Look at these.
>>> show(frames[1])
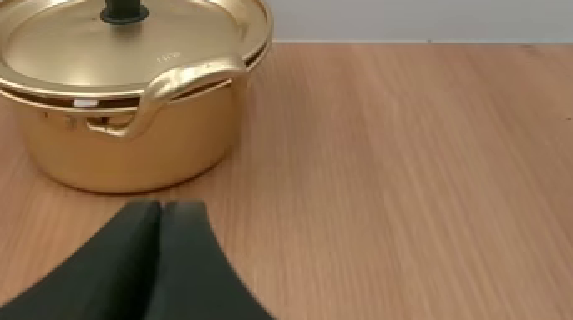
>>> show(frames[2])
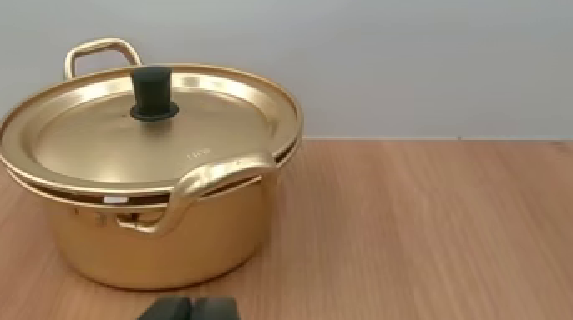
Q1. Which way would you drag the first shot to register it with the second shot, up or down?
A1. down

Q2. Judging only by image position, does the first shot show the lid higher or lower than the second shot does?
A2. higher

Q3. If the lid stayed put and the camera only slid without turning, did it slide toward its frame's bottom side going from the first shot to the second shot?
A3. no

